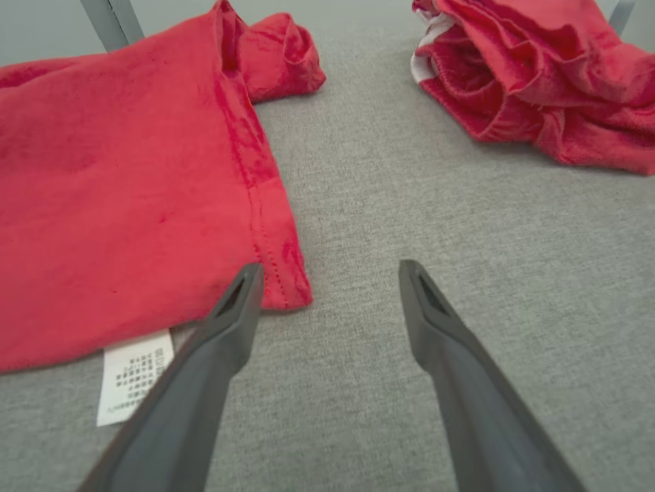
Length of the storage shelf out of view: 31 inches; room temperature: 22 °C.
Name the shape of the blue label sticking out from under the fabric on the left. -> The label is white, not blue, and roughly rectangular.
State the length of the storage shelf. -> The storage shelf is 31 inches long.
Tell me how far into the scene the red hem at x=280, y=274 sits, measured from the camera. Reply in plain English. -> The distance between the camera and the red hem at x=280, y=274 comes out to 12.8 cm.
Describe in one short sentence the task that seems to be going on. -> The gripper seems to be handling or folding red cloth items on a grey surface.
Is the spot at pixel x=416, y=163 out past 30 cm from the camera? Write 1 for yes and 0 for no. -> 0
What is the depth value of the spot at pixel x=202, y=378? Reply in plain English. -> The distance between the lens and the spot at pixel x=202, y=378 is 6.8 cm.
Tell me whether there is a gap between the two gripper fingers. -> Yes, they're apart.
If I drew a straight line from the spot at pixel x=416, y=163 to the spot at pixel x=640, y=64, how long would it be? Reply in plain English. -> The actual distance between the spot at pixel x=416, y=163 and the spot at pixel x=640, y=64 is close to 10.8 cm.
